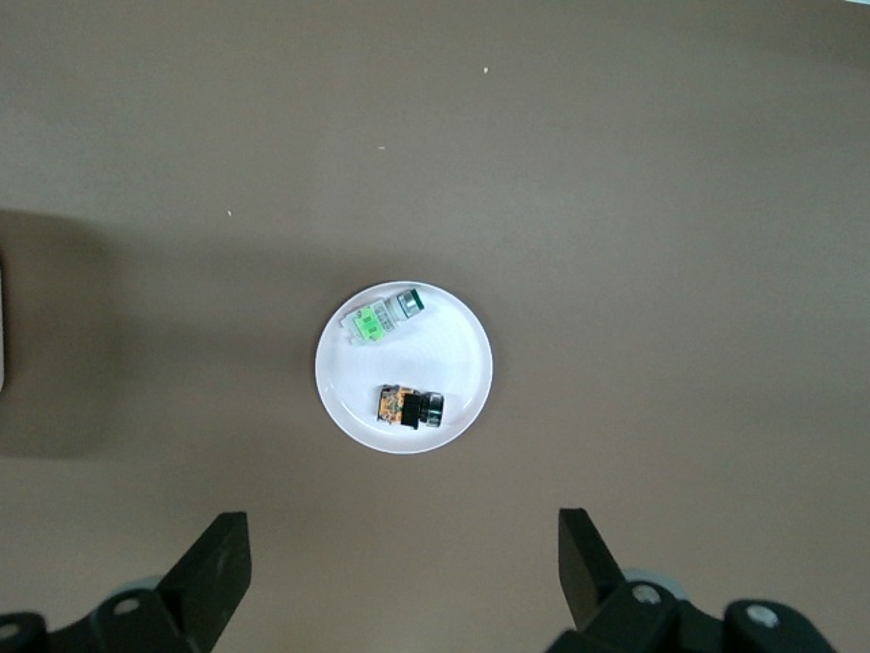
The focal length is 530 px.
How far ahead, along the approach direction, is the switch seen at (409, 407) from the gripper fingers?
378 millimeters.
How far is the plate seen at (449, 347) from the end of the gripper fingers?
I estimate 400 millimeters.
